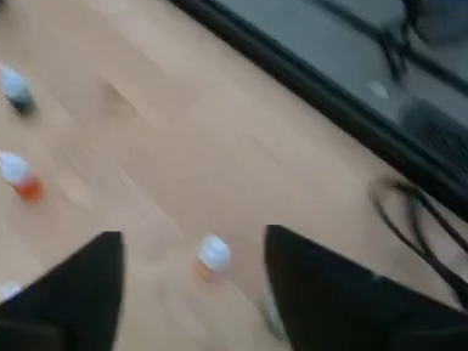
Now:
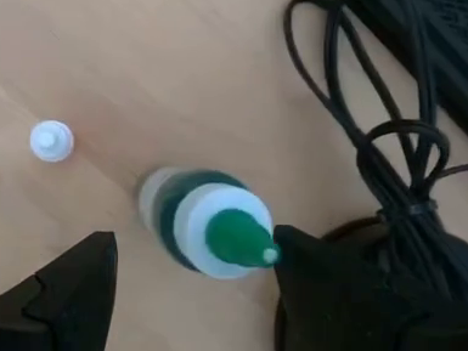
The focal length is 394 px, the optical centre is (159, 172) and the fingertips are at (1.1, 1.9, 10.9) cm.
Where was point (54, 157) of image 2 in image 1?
[215, 268]
